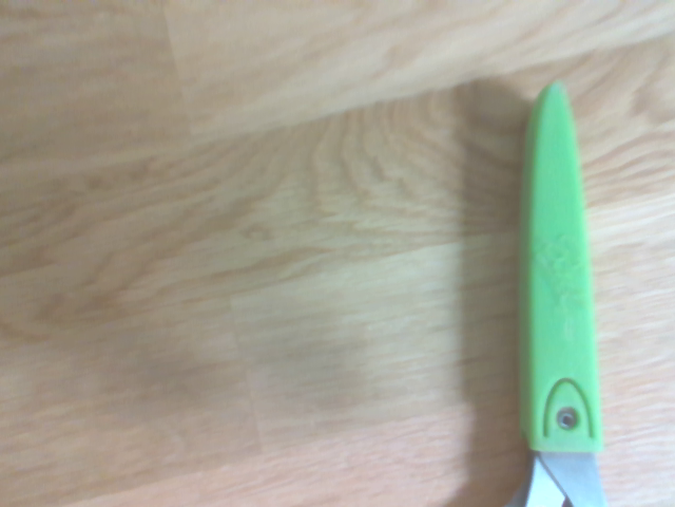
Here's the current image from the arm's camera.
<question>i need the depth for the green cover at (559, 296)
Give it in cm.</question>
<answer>18.2cm</answer>
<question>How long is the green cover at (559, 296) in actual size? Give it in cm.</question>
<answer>10.4cm</answer>
